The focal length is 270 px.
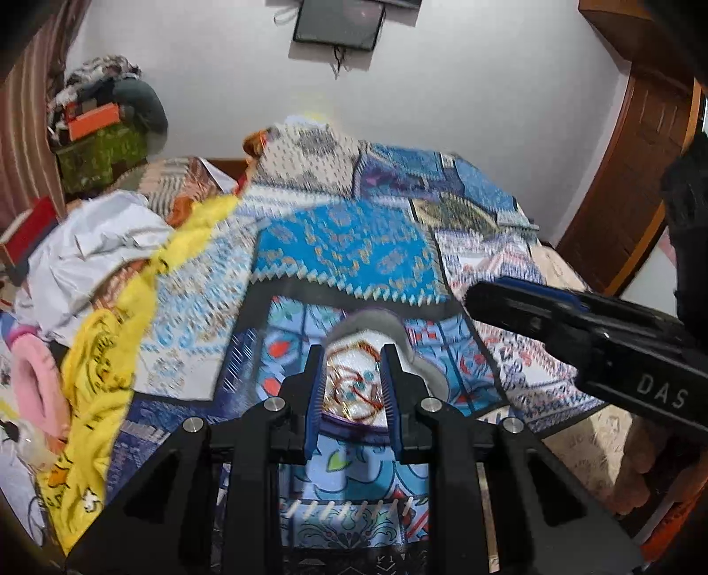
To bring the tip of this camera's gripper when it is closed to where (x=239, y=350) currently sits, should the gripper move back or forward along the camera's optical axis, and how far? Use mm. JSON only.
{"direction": "forward", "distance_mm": 67}

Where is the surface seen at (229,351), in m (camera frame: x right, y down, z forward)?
(-0.100, 0.053, 0.198)

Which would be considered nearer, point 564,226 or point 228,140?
point 228,140

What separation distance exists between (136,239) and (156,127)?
115.2cm

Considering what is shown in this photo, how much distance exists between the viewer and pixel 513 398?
0.171 meters

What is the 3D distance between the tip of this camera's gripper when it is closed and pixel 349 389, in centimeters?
5.6

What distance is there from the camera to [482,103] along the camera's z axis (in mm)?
1193

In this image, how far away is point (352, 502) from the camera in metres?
0.126

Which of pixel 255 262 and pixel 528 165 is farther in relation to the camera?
pixel 528 165

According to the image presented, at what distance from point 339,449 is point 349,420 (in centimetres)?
2.4

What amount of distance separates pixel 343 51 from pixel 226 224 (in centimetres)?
122.8

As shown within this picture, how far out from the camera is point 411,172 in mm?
732

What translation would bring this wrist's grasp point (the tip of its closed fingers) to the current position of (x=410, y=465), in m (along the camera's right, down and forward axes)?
(0.038, 0.087, 0.021)

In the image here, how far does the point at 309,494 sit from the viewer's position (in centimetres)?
12.6

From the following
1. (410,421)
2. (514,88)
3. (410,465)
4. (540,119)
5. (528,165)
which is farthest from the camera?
(528,165)

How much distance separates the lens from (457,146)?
1.404 metres

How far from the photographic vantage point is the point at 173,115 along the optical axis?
1058 millimetres

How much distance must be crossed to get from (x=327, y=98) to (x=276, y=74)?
310 millimetres

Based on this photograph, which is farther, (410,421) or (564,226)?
(564,226)

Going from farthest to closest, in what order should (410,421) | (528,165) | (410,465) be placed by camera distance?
(528,165) → (410,465) → (410,421)

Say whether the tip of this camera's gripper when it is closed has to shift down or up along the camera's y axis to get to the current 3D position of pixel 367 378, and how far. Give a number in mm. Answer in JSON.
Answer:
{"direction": "down", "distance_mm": 30}

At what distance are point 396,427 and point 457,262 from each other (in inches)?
12.22

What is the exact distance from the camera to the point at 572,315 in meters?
0.071

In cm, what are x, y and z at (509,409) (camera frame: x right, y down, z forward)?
(11.2, 9.0, 15.9)

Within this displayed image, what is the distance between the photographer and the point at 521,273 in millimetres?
303

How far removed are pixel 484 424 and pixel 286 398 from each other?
0.065 m

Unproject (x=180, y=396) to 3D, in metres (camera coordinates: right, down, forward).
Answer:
(-0.146, 0.093, 0.180)
